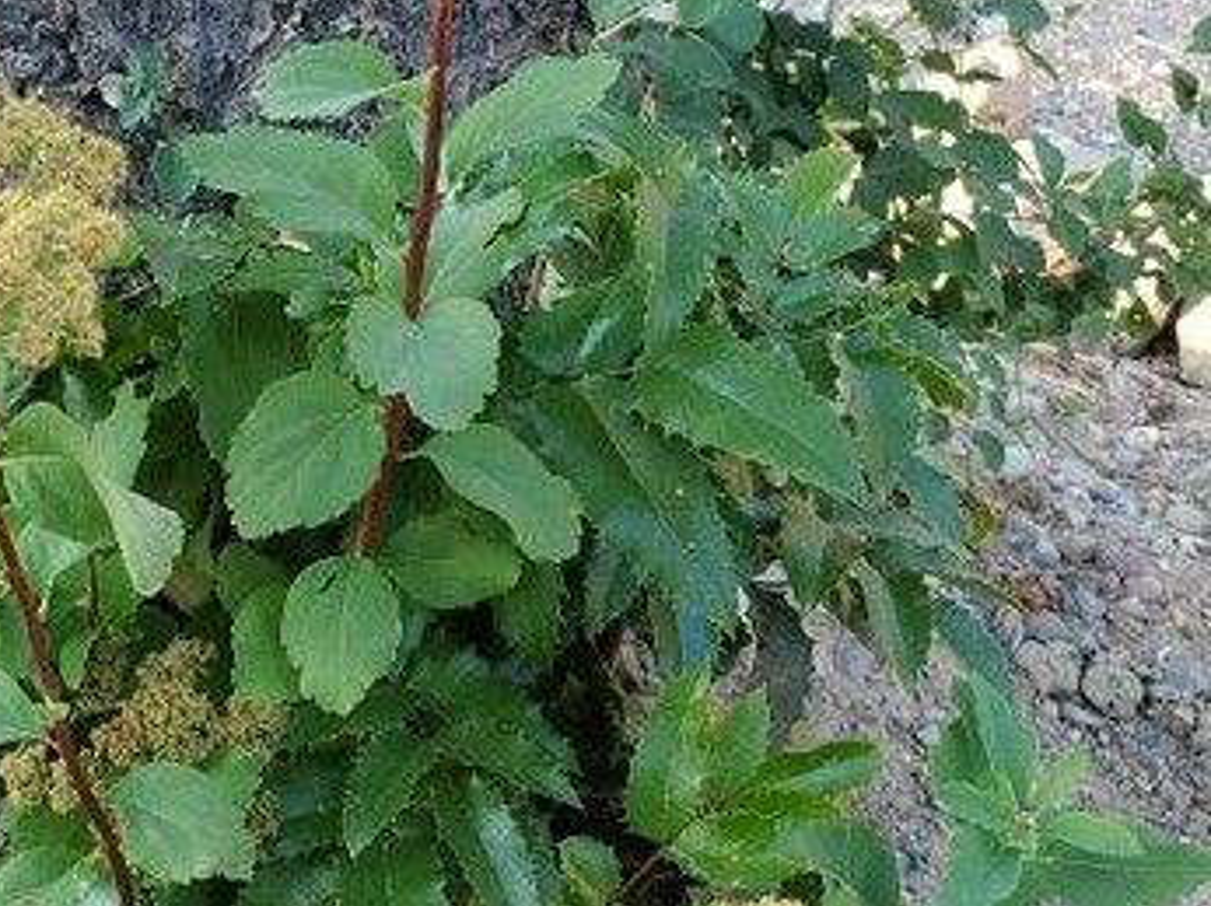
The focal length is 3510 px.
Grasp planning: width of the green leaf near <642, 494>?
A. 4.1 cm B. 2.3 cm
A
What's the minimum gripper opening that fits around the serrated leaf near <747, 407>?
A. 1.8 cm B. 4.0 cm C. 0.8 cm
B
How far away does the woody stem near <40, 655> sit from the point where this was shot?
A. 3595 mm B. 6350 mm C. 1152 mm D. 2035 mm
C
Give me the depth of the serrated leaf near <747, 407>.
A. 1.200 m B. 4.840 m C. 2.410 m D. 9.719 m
A
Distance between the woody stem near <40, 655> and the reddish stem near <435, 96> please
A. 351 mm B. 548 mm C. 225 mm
C
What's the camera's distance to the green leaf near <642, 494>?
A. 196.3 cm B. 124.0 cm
B
